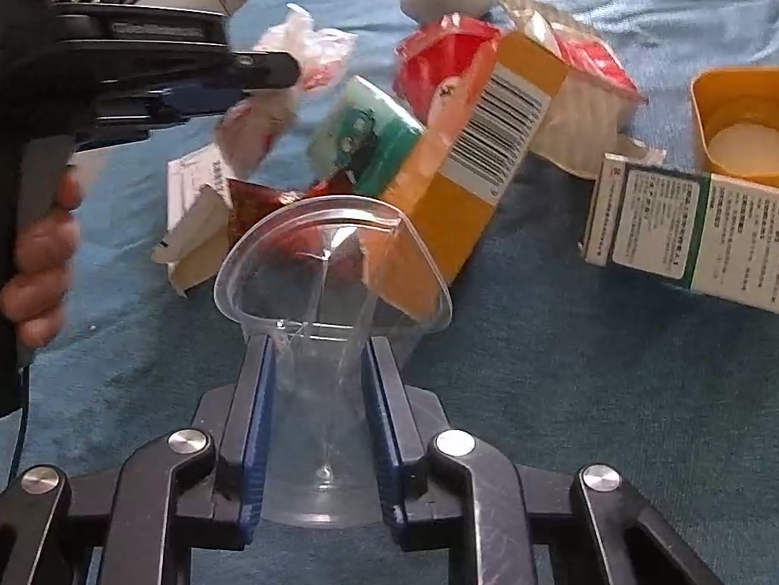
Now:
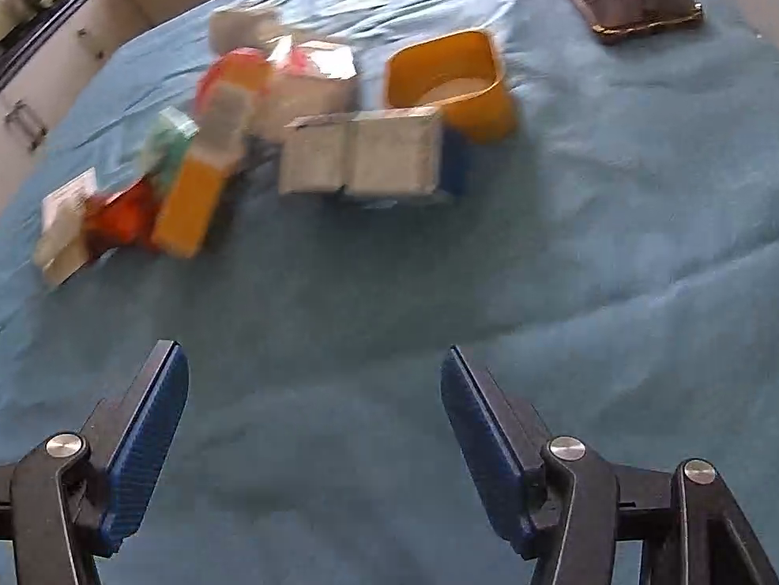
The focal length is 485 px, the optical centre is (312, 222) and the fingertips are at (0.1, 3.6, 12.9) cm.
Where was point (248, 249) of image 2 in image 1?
[491, 320]
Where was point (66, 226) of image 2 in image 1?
[209, 216]
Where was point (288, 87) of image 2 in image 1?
[574, 91]
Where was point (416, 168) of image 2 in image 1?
out of view
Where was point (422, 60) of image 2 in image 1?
[727, 93]
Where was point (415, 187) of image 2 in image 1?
out of view
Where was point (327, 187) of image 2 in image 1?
[661, 275]
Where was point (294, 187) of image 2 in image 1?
[609, 259]
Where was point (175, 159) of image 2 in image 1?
[392, 158]
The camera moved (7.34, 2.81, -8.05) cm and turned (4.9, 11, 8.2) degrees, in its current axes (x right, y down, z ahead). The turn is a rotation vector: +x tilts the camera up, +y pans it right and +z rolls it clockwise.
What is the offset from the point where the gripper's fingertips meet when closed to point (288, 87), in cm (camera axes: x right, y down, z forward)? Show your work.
Match in image 1: (574, 91)
Lens distortion: too large to triangulate
Depth by eye ~ 26.0 cm
Right of the camera ~ -1.3 cm
Down from the camera ~ -7.4 cm
Offset = (right, down, depth) - fingertips = (-1.3, -7.4, 26.0) - (0.1, 3.6, 12.9) = (-1.4, -11.0, 13.1) cm
Between the fingers? no
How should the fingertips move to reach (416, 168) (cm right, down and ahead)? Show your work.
Match in image 1: out of view, so can't triangulate
Depth by eye ~ 18.8 cm
Right of the camera = (x - centre x) * depth / focal length = (416 - 312) * 18.8 / 485 = 4.0 cm
Down from the camera = (y - centre y) * depth / focal length = (168 - 222) * 18.8 / 485 = -2.1 cm
Offset = (right, down, depth) - fingertips = (4.0, -2.1, 18.8) - (0.1, 3.6, 12.9) = (3.9, -5.7, 5.9) cm
Between the fingers? no
